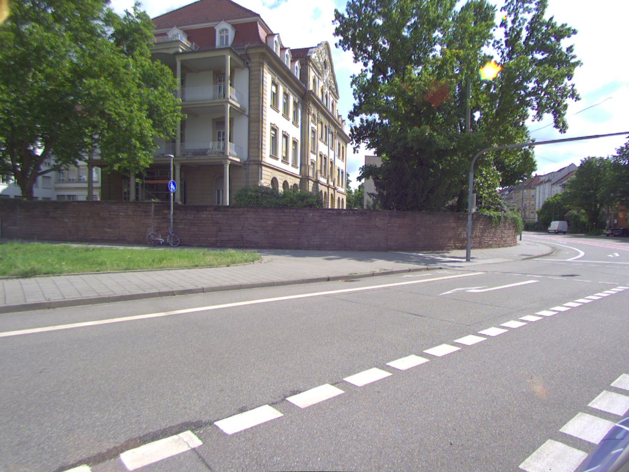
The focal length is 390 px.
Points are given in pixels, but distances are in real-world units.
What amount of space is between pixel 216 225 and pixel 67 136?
31.5 feet

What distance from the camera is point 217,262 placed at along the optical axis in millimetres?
12905

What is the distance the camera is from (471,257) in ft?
65.0

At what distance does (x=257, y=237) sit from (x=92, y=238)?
940 cm

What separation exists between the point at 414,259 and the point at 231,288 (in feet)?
34.7

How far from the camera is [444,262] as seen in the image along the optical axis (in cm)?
1756

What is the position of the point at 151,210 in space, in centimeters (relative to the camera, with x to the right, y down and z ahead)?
(-879, -132, 2100)

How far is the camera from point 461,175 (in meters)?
22.7

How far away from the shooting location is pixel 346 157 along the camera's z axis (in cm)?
6797

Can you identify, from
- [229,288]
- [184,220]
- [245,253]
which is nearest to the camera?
[229,288]

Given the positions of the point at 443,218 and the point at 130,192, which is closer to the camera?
the point at 443,218

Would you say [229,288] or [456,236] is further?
[456,236]

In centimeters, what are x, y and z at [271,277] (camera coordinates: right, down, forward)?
(-119, 111, 1093)

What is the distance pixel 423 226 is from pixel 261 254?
1115 centimetres

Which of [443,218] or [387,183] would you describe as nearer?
[387,183]

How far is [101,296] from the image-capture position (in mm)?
7863

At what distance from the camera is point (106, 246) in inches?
702

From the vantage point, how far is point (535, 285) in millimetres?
10663

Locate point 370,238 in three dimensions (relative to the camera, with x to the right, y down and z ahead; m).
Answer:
(3.21, 0.11, 22.25)

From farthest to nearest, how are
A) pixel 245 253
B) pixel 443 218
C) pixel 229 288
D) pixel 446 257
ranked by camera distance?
pixel 443 218 → pixel 446 257 → pixel 245 253 → pixel 229 288

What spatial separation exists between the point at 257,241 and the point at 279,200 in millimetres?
2463

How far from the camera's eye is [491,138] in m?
24.4

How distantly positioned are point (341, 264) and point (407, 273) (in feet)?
8.20
